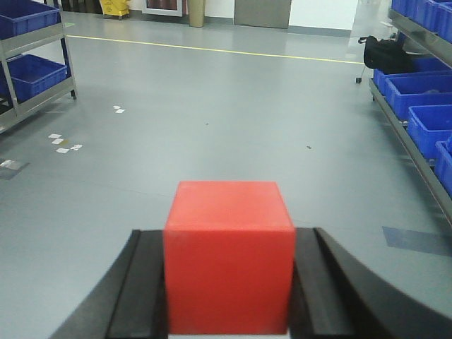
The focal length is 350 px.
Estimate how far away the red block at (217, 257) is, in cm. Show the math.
Actual span ≈ 3.1 cm
Edges: (165, 257), (292, 257)
Apparent span = 292 - 165 = 127 px
Distance from the camera = focal length · actual span / apparent span = 350 · 3.1 / 127 = 8.5 cm
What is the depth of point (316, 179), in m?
1.910
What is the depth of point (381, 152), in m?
2.194
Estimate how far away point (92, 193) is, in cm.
173.7
